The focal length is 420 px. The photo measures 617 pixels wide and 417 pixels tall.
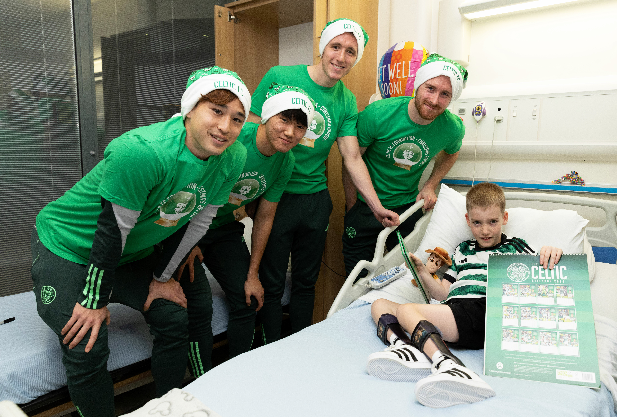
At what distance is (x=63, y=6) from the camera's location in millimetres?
2758

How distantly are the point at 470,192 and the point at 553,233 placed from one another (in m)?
0.45

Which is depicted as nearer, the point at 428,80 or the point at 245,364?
the point at 245,364

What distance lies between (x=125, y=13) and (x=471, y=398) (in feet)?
10.6

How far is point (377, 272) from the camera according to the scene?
2105mm

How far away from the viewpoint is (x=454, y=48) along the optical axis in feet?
8.45

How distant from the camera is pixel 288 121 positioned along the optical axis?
1.76 metres

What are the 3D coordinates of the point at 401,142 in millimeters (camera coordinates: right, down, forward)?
(486, -343, 2209)

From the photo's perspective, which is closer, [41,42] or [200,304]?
[200,304]

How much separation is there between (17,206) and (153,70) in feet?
4.46

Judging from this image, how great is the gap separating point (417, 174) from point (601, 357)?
49.4 inches

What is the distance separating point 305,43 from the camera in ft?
11.9

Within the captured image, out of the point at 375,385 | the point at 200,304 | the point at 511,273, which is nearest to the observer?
the point at 375,385

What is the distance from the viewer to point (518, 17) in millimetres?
2500

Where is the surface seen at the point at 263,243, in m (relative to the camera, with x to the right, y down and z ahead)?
(-0.22, 0.17, 2.02)

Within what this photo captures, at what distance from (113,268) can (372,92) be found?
2202mm

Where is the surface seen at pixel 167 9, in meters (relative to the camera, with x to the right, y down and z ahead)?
(-1.10, -1.55, 3.30)

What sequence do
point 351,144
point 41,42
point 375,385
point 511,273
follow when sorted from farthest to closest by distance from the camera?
point 41,42 > point 351,144 > point 511,273 > point 375,385

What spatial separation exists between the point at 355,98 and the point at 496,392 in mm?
1598

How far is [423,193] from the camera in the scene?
2406 millimetres

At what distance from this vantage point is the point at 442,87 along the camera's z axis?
2.01m

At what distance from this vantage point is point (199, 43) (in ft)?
11.5

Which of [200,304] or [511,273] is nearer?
[511,273]
